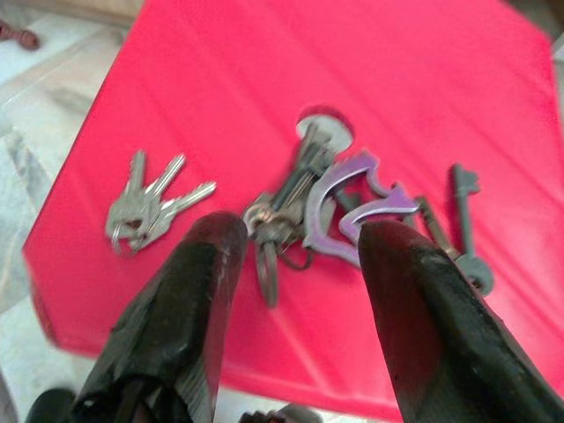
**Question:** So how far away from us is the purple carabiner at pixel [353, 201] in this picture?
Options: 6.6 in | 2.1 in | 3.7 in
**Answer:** 6.6 in

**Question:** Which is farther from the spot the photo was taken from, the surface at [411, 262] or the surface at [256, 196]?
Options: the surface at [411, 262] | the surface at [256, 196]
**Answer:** the surface at [256, 196]

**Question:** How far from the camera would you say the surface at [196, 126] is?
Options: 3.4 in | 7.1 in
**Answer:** 7.1 in

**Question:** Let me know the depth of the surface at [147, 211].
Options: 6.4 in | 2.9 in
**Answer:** 6.4 in

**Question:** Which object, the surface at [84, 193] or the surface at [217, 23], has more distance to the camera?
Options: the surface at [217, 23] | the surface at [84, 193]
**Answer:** the surface at [217, 23]

